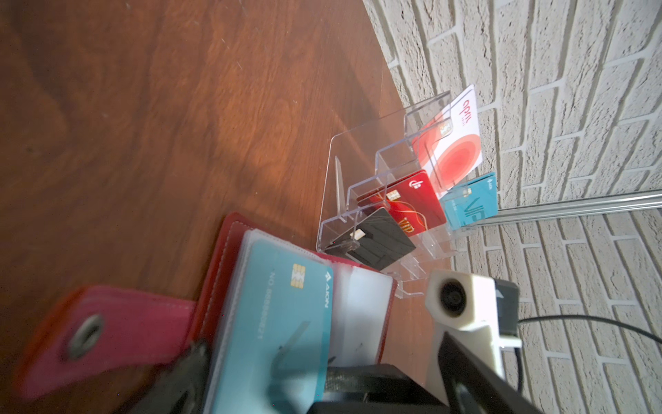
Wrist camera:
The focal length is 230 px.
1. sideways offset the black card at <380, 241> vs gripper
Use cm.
Right by 4.8 cm
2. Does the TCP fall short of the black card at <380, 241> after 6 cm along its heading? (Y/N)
Y
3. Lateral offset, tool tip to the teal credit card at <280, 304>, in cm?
Left by 1.9 cm
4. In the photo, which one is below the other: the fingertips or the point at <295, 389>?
The point at <295, 389>
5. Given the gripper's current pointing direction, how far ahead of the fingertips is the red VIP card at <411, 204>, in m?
0.112 m
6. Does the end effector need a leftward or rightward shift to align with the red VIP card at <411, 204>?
Right
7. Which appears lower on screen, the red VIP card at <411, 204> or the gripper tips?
The gripper tips
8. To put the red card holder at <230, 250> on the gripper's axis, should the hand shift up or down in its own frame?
Up
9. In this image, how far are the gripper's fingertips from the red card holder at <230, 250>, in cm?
6.1 cm
